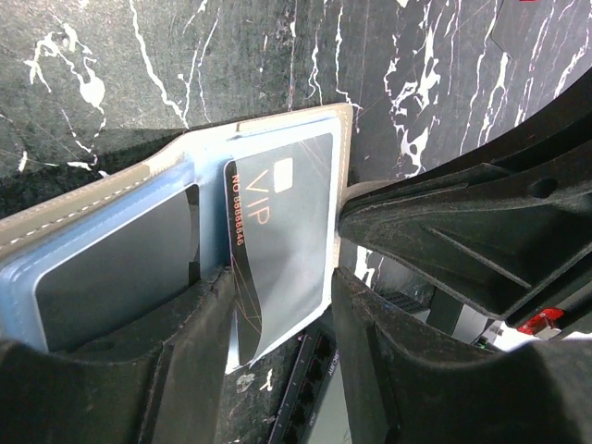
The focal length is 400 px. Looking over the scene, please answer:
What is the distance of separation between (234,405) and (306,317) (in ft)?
0.190

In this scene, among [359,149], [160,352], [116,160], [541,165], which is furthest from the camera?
[359,149]

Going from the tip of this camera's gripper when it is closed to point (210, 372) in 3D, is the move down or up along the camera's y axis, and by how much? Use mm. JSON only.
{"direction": "down", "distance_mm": 20}

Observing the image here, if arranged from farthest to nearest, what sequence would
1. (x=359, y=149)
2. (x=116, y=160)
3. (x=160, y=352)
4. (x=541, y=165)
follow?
(x=359, y=149), (x=541, y=165), (x=116, y=160), (x=160, y=352)

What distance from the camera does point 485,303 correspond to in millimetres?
174

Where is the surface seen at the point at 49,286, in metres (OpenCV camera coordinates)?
(-0.057, 0.015, 0.090)

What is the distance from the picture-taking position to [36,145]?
93 mm

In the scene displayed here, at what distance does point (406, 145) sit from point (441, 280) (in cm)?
7.7

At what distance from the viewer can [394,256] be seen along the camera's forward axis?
0.176m

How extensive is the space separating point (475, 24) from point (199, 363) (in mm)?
224

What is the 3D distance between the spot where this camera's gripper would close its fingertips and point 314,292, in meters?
0.039

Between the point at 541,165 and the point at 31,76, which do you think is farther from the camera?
the point at 541,165

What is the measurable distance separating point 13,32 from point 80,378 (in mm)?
78

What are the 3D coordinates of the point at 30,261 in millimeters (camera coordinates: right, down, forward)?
(-60, 9, 87)

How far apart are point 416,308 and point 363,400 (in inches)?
7.33

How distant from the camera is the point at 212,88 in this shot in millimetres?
121

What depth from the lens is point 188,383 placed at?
0.261 ft

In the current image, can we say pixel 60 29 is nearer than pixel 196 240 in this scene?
Yes

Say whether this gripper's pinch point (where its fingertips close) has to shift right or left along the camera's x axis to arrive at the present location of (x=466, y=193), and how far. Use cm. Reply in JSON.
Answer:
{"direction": "right", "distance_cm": 7.0}

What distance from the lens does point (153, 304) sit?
117 millimetres

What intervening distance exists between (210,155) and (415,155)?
0.141 m

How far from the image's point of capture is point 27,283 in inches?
3.39

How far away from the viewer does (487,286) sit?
0.176 m

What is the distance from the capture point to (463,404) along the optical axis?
46 millimetres

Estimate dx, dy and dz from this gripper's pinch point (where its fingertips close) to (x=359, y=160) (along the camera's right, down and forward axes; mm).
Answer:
(35, -48, 40)

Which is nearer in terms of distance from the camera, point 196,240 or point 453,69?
point 196,240

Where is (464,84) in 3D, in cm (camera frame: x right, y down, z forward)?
(9.9, -8.1, 23.6)
